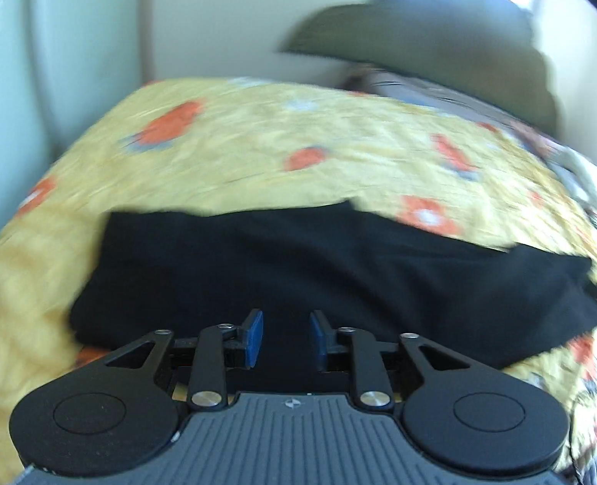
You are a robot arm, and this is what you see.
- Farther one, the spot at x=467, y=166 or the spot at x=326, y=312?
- Of the pair the spot at x=467, y=166 and the spot at x=326, y=312, the one farther out is the spot at x=467, y=166.
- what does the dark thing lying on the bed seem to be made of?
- it looks like soft fabric, since it lies in loose folds.
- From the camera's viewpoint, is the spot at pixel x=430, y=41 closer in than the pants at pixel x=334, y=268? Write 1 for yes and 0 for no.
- 0
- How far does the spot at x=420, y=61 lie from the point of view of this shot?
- The spot at x=420, y=61 is at a depth of 122.4 cm.
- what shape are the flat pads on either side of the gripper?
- they're rounded, like discs with an arm sticking out toward the fingers.
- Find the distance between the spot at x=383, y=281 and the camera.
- The spot at x=383, y=281 is at a depth of 28.7 cm.
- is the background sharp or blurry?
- it's pretty blurry, with soft edges on the things behind the gripper.
